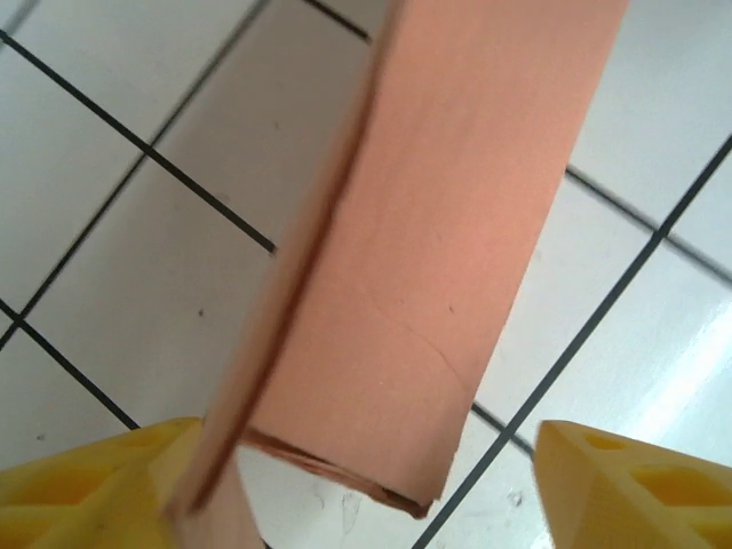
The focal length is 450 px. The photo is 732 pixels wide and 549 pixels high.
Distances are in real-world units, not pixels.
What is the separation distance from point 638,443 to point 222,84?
8.20 inches

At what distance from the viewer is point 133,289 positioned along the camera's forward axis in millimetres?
204

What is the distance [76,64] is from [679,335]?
29.4cm

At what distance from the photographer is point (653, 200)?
17.9cm

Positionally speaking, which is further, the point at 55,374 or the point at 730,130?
the point at 55,374

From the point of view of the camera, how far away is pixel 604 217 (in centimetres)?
18.1

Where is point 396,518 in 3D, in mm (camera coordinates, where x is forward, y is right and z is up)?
(180, 13, -97)

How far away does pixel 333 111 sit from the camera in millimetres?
199

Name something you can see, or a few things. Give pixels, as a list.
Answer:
- paper box (446, 229)

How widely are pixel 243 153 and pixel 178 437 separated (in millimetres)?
150

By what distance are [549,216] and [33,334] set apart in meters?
0.236

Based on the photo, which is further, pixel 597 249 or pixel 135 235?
pixel 135 235

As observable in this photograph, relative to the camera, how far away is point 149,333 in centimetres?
20.1

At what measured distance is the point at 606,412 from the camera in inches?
6.85

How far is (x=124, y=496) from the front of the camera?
0.064m

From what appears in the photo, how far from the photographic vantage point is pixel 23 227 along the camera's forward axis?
213 mm

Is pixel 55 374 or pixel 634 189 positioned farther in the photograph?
pixel 55 374

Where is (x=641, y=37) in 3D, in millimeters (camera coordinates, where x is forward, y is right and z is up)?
(185, 115, 99)
